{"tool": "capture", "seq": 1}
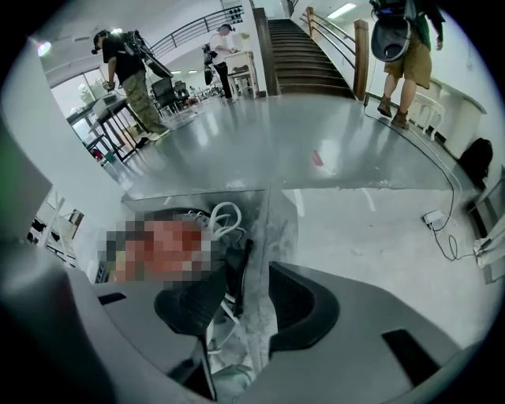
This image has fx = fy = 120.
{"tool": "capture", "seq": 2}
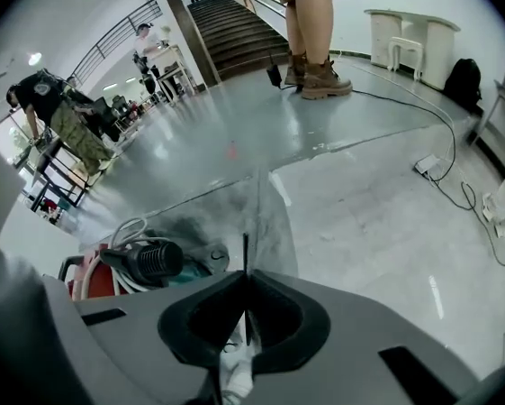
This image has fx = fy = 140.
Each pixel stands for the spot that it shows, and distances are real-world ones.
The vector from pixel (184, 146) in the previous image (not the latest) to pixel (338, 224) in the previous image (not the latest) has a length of 89 centimeters.
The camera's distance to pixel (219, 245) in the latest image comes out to 46 centimeters.
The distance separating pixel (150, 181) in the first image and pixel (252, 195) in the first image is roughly 60 centimeters.
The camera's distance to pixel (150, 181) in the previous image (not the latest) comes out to 53 centimeters.
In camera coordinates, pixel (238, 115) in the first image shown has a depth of 86 centimeters.
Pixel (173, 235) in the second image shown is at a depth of 42 centimeters.
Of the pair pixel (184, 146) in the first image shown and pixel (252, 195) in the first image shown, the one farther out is pixel (184, 146) in the first image shown.
